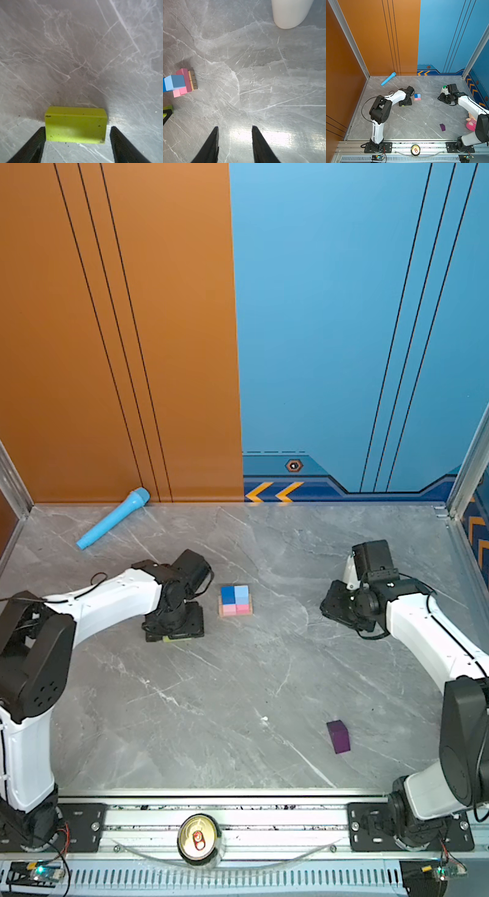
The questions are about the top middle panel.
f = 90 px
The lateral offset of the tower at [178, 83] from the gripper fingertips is 132 millimetres to the left.
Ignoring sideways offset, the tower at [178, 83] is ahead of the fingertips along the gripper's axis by 130 millimetres.
